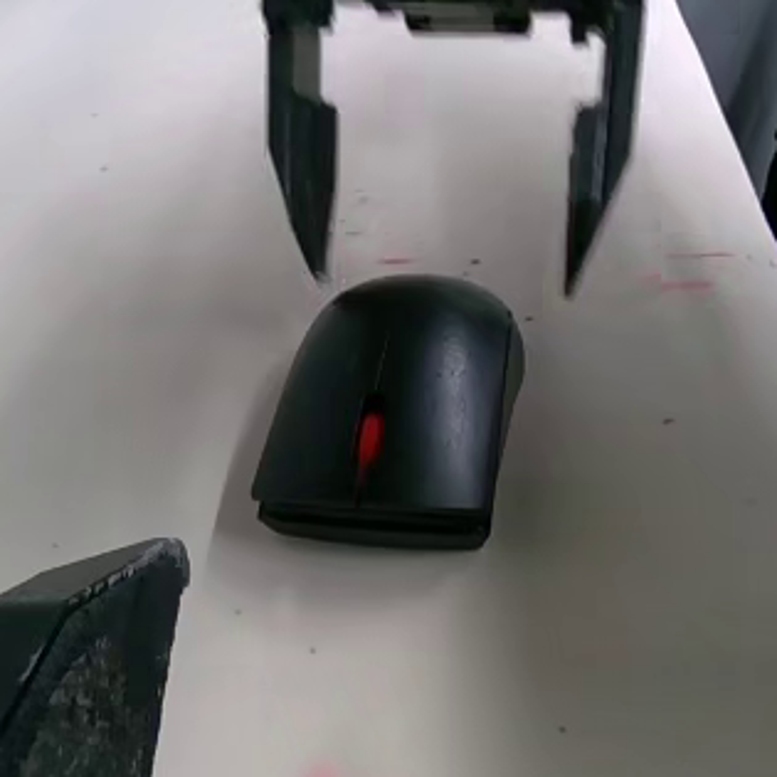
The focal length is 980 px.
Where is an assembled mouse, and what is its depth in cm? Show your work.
Pixel: (388, 408)
Edges: (283, 388), (507, 435)
Apparent size = √((507 − 283)² + (435 − 388)²) = 229 px
Physical size ≈ 6.0 cm
Depth = focal length × physical size ÷ apparent size = 980 × 6.0 ÷ 229 = 25.7 cm
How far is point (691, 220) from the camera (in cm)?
35.3
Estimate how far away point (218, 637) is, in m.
0.224
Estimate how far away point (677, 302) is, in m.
0.313
